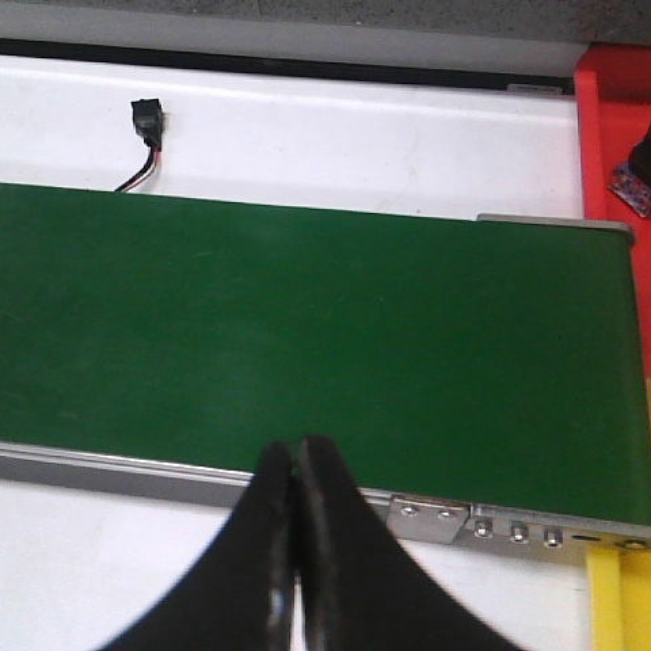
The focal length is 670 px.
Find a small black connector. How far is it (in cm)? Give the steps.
Location: (145, 109)
Edge pixels: (147, 99), (147, 144)
Size in the image = 144 - 99 = 45 px
Real size ≈ 3.4 cm
Depth = focal length * real size / size in the image = 670 * 3.4 / 45 = 50.6 cm
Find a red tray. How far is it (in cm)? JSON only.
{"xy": [619, 77], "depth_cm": 45.6}
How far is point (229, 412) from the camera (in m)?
0.31
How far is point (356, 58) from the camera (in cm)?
49.9
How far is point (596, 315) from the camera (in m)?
0.32
